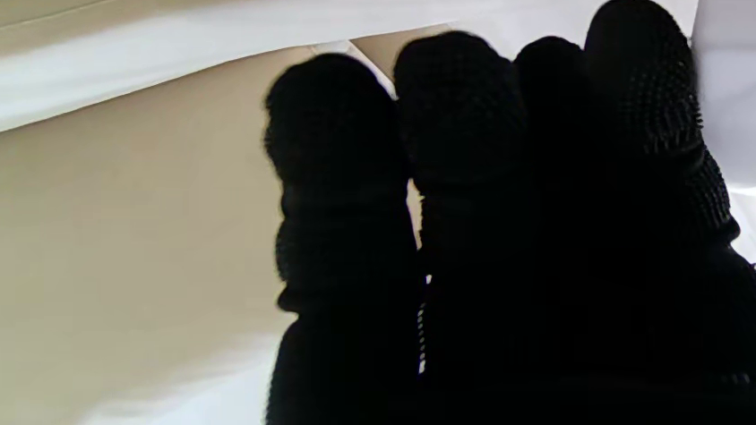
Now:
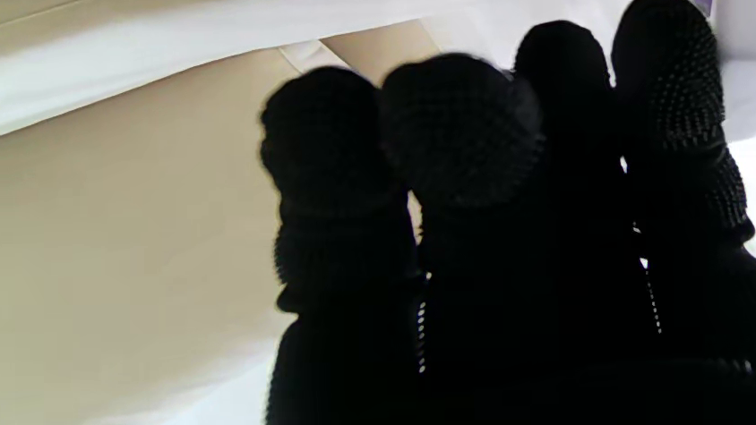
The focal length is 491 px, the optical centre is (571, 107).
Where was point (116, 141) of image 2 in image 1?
[149, 129]
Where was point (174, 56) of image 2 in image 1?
[208, 50]
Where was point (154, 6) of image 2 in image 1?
[194, 2]
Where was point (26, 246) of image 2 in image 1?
[56, 226]
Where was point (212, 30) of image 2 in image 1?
[247, 27]
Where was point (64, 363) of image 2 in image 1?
[81, 343]
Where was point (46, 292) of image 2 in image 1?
[70, 271]
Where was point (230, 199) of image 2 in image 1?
[252, 191]
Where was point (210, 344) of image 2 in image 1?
[221, 335]
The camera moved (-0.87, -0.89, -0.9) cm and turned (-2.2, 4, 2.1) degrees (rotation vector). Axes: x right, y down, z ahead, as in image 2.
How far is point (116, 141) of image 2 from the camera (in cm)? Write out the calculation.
In image 1: (149, 129)
Lens distortion: small
Without the rotation = (149, 129) rotated by (2.2, -4, -2.1) degrees = (87, 128)
Parallax in x = 87 - 116 = -29 px
Pixels from centre = 87 - 571 = -484 px
Depth = (focal length * move right - pixels from centre * move ahead) / parallax = (491 * (-0.87) - (-484) * (-0.9)) / (-29) = (-427.17 - 435.6) / (-29) = -862.77 / (-29) = 29.8 cm
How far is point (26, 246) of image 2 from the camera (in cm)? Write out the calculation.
In image 1: (56, 226)
Lens distortion: too large to triangulate
Depth ≈ 27.6 cm
